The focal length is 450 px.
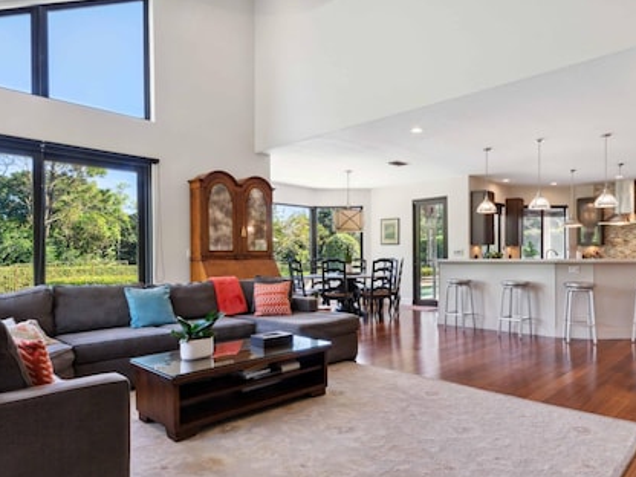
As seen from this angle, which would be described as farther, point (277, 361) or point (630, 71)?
point (630, 71)

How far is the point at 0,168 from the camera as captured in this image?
5.01 metres

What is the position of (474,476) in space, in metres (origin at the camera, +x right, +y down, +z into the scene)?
(0.78, 1.18, 2.13)

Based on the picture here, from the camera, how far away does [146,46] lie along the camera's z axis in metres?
6.14

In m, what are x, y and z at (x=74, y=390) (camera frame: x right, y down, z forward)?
(-0.94, 0.60, 1.85)

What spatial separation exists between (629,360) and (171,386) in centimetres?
432

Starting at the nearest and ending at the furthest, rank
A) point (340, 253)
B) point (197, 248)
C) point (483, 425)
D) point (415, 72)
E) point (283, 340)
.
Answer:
point (483, 425) → point (283, 340) → point (415, 72) → point (197, 248) → point (340, 253)

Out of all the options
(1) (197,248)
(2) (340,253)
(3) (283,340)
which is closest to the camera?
(3) (283,340)

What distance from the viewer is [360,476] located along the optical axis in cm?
218

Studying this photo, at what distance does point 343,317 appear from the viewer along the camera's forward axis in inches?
183

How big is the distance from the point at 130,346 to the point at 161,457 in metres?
1.52

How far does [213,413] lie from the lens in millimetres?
2893

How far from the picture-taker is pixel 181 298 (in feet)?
16.1

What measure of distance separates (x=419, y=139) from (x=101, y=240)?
4248 mm

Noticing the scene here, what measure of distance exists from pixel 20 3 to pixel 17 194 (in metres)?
1.99

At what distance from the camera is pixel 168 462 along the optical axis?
245 centimetres

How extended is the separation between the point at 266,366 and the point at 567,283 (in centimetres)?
422

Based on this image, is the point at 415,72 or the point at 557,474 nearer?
the point at 557,474

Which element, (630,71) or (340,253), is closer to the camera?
(630,71)

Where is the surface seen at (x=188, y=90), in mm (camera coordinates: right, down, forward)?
(-1695, -1958, 6372)

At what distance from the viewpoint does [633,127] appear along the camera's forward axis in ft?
17.7

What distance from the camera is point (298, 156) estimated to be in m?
7.45

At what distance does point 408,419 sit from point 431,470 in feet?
2.28
